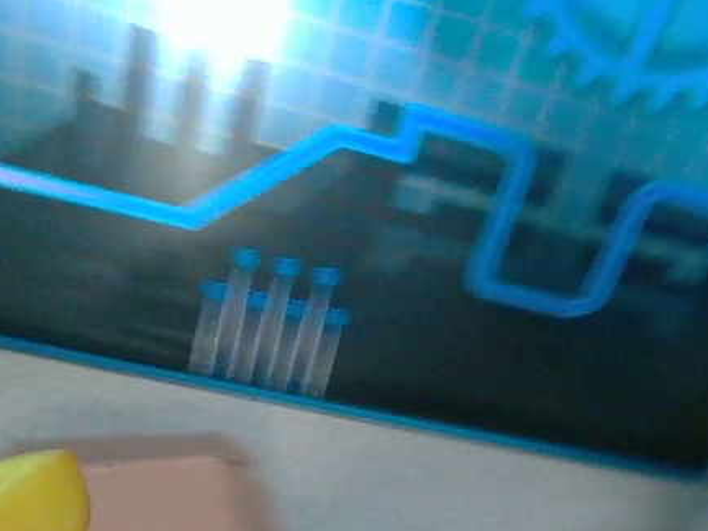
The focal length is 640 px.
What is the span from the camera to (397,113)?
52.2 cm

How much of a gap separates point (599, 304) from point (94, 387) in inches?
18.31

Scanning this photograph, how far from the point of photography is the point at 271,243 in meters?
0.572

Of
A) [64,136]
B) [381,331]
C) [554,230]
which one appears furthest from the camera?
[381,331]

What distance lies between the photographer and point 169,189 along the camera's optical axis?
1.801 ft

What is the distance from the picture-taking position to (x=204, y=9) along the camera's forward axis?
0.484 metres

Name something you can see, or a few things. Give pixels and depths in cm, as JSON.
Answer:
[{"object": "back wall", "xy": [359, 63], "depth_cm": 50.3}]

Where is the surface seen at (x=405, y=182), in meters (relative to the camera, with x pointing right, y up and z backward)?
(0.045, 0.071, -0.548)

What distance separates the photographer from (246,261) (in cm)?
58.0

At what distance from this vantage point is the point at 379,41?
0.496 metres

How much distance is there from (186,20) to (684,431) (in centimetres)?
64.2

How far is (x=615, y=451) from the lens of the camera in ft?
2.260

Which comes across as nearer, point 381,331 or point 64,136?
point 64,136

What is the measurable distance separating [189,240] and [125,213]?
0.057 m

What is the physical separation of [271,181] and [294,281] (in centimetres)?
9.7

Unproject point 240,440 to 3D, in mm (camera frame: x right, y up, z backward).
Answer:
(-95, -147, -547)

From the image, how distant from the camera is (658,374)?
0.644m

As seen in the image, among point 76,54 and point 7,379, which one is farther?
point 7,379
